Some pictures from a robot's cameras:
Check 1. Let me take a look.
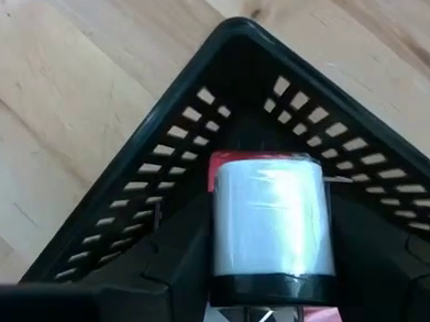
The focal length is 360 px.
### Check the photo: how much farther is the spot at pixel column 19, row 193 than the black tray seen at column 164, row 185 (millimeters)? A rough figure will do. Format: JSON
{"answer_mm": 31}

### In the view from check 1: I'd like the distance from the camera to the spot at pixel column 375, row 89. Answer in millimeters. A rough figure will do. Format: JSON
{"answer_mm": 139}

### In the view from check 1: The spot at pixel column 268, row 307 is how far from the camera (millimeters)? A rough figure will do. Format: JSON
{"answer_mm": 84}

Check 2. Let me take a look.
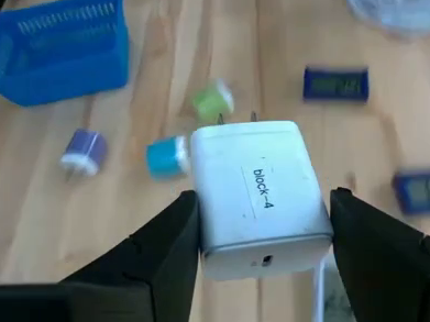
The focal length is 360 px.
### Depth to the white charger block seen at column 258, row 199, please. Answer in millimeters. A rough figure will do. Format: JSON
{"answer_mm": 101}

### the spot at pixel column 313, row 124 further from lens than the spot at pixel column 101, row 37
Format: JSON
{"answer": false}

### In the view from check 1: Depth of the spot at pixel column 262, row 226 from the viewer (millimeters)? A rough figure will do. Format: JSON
{"answer_mm": 86}

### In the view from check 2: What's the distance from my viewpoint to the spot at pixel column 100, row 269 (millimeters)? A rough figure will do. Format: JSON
{"answer_mm": 65}

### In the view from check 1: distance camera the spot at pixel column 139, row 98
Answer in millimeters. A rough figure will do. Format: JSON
{"answer_mm": 151}

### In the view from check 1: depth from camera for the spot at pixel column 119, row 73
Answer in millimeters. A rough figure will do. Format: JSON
{"answer_mm": 152}

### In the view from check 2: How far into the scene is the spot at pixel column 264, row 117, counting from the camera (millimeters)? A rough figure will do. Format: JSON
{"answer_mm": 352}

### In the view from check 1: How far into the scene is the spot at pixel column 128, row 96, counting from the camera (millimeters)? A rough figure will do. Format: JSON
{"answer_mm": 152}

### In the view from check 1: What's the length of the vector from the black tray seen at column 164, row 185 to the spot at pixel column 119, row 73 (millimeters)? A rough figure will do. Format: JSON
{"answer_mm": 55}

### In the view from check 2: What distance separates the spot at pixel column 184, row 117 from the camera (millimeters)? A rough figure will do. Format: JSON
{"answer_mm": 371}

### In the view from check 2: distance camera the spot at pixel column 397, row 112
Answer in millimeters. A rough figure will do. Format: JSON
{"answer_mm": 325}

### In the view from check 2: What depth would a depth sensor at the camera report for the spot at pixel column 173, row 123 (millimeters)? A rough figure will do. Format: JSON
{"answer_mm": 370}

